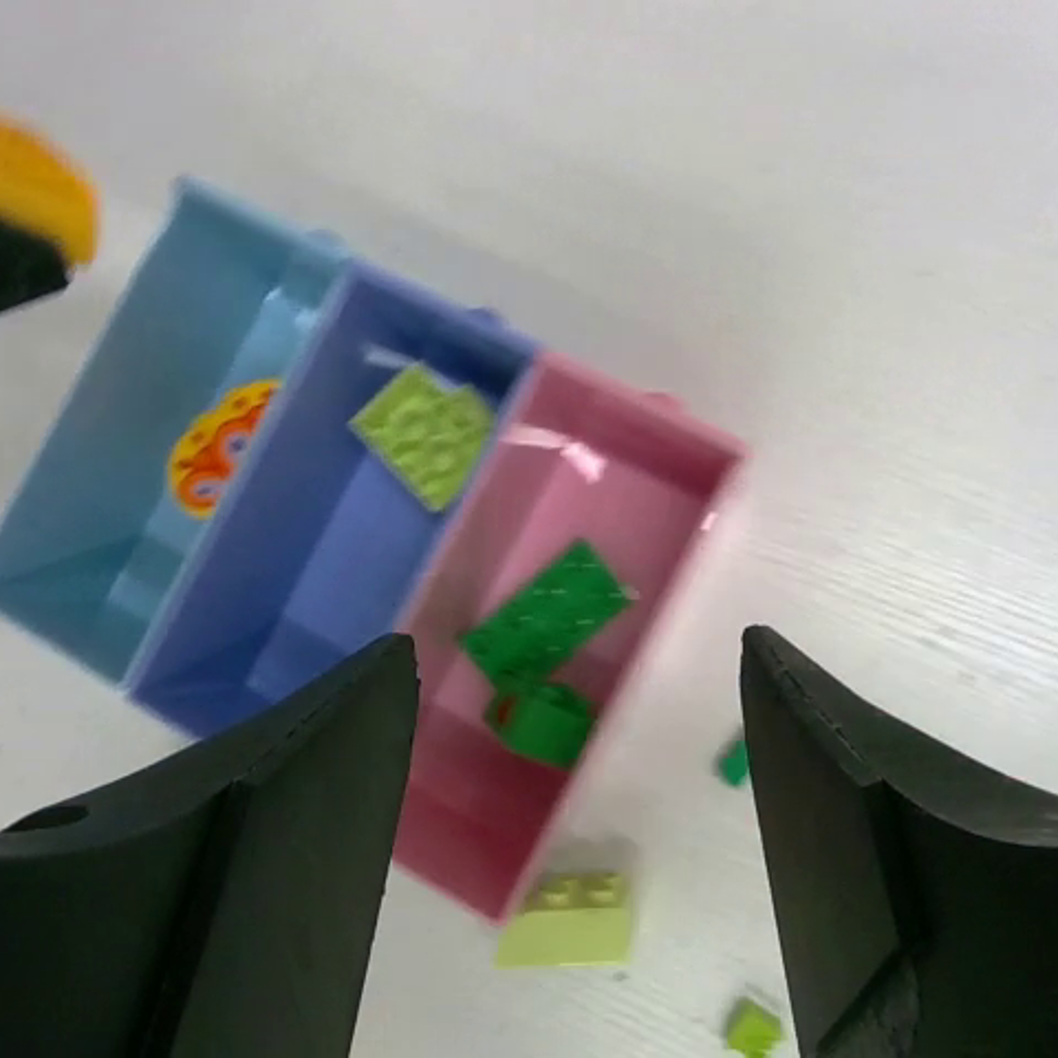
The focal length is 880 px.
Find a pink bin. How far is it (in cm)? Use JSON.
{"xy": [607, 463], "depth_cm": 34.5}
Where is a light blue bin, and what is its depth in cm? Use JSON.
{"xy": [219, 309], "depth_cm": 35.0}
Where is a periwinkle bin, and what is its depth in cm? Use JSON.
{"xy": [318, 549], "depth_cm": 35.7}
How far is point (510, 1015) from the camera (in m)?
0.33
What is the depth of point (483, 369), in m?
0.33
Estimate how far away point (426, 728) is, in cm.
34.4
